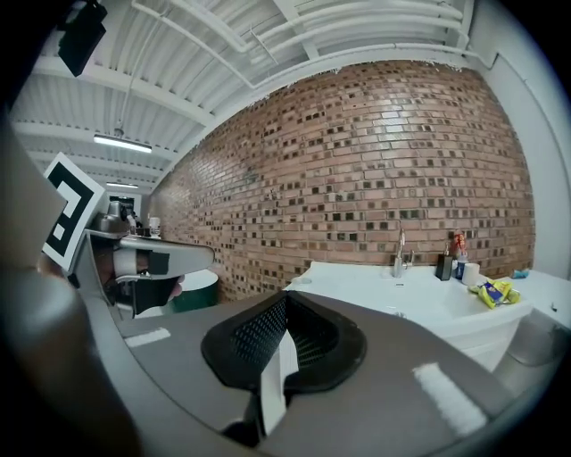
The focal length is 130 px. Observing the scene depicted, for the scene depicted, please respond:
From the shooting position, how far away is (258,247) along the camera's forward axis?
1.10 meters

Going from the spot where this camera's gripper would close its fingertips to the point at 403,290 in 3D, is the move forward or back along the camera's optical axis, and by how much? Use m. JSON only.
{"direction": "forward", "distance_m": 0.361}

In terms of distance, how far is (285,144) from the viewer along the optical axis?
99.6 centimetres

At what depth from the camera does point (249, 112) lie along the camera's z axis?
1239mm

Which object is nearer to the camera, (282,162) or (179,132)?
(282,162)

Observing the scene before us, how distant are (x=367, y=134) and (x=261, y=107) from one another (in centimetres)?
112.7

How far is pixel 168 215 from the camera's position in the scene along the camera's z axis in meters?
2.45

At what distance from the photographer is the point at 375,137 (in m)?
0.67

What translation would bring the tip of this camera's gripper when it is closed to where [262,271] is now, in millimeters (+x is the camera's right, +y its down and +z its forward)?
(-194, 337, 972)

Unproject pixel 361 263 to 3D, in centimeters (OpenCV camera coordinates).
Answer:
(44.8, 23.0, 72.4)

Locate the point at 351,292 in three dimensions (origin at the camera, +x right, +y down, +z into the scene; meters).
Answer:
(0.304, 0.317, 0.560)

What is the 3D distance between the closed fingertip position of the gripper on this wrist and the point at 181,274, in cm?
9.7

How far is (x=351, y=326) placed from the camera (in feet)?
0.17

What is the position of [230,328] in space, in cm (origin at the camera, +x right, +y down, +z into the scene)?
(-2.7, 4.9, 5.2)

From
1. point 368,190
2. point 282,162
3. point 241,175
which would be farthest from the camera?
point 241,175

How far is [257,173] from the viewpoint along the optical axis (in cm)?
112.8

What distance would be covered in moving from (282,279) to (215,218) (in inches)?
40.26

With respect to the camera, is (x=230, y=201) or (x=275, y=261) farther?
(x=230, y=201)

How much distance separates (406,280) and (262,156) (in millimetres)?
1349

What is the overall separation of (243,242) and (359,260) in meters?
0.96

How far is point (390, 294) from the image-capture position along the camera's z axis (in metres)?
0.47

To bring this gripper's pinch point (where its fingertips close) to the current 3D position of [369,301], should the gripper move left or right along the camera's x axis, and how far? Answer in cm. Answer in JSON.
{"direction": "right", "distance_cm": 36.6}

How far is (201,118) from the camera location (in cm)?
162.7

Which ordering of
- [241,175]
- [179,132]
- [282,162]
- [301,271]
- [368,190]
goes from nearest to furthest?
[368,190] < [301,271] < [282,162] < [241,175] < [179,132]

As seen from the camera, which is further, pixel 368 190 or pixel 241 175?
pixel 241 175

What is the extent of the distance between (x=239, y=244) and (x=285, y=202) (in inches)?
23.87

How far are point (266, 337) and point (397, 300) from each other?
0.65 metres
